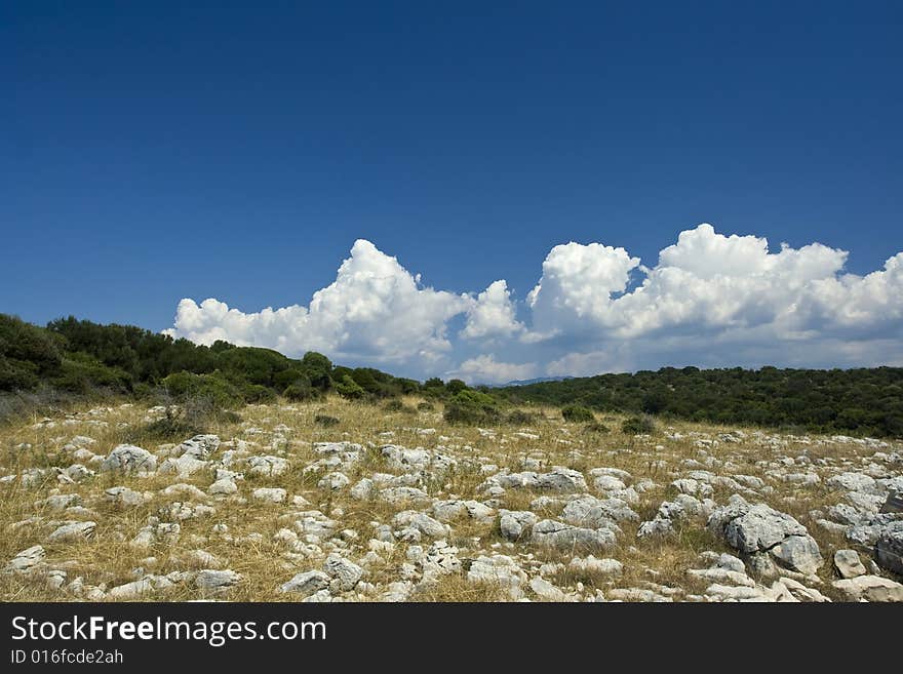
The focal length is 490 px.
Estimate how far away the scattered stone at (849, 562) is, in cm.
487.5
